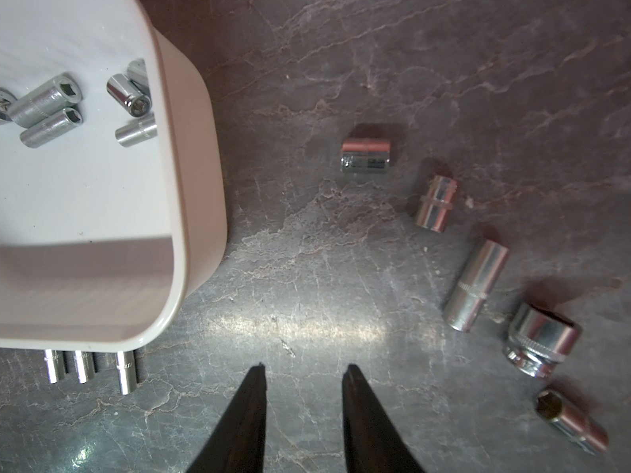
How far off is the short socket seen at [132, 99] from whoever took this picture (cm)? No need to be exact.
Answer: 17
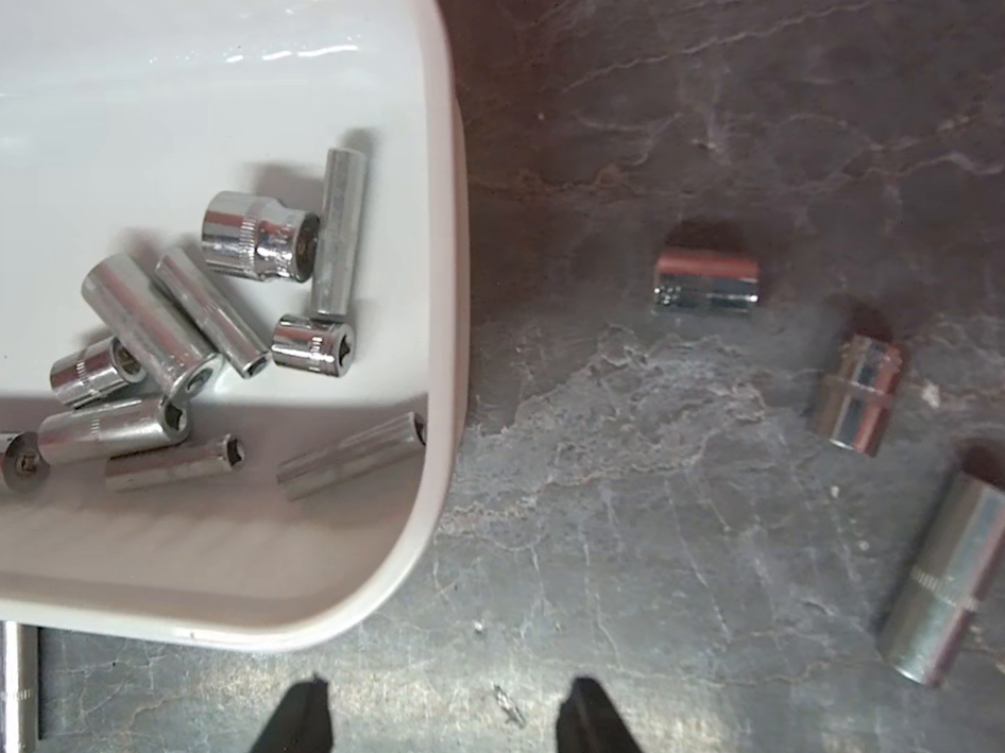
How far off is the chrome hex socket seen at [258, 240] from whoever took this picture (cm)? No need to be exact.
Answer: 20
